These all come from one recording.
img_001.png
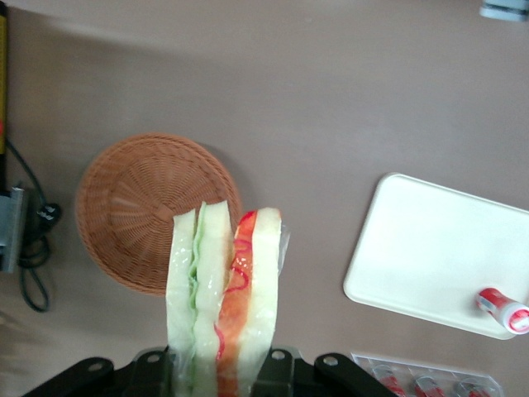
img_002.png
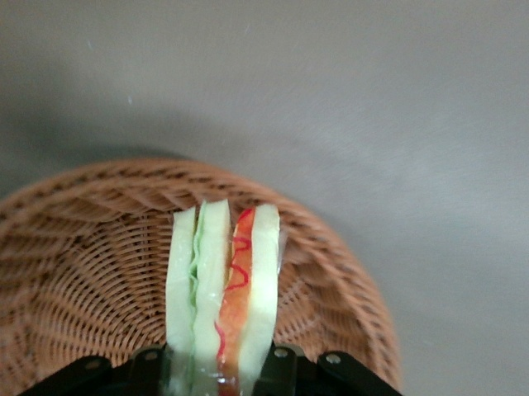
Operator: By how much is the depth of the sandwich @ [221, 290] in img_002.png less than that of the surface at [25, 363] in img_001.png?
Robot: 21.3 inches
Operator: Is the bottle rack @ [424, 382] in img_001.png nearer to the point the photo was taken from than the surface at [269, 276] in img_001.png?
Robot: nope
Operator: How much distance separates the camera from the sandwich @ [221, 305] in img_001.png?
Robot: ~4.8 inches
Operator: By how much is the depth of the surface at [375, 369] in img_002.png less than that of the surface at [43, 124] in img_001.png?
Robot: 15.4 inches
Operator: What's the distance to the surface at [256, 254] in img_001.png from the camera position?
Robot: ~5.3 inches
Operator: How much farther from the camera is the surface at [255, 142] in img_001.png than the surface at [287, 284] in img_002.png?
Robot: 14.5 inches
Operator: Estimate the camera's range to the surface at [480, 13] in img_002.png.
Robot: ~8.1 inches
